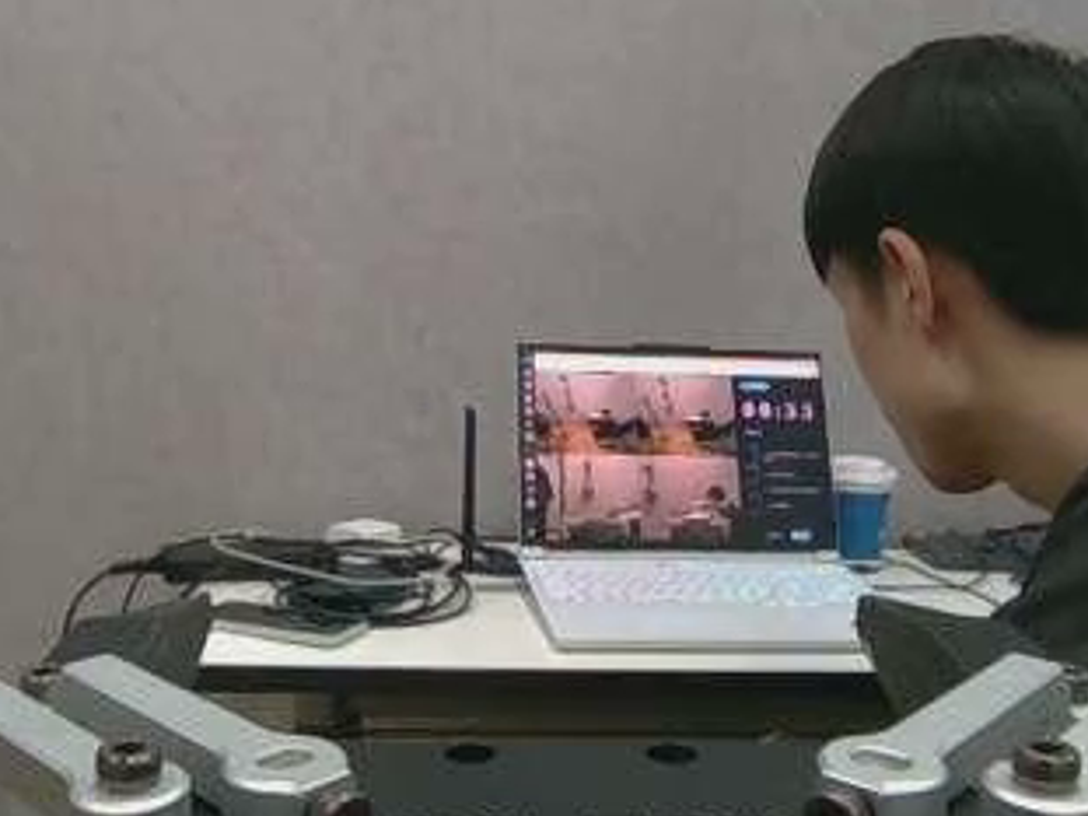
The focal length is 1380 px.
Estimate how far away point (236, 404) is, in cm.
167.6
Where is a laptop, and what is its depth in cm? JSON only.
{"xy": [676, 506], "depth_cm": 149.4}
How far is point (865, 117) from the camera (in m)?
0.78
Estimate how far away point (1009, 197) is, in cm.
73.1
